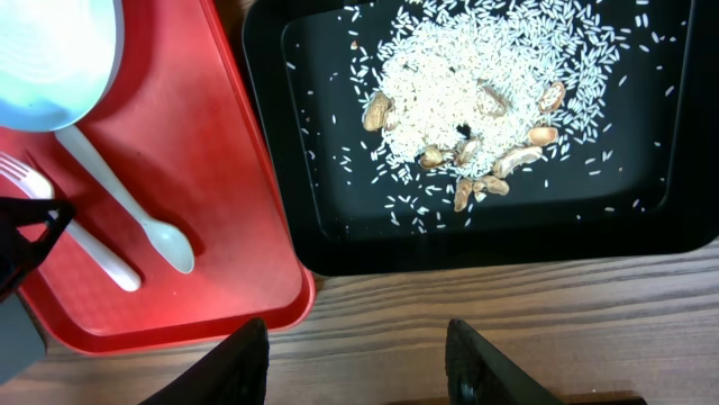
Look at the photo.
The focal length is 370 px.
What distance along the pointing axis separates the jaws from the spoon at (169, 240)? No need to be exact.
About 0.20 metres.

To center the gripper on the spoon at (169, 240), go left or right?
Hmm, left.

How far away along the pointing direction is the black tray at (525, 230) from the gripper fingertips? No need to be exact.
0.16 metres or so.

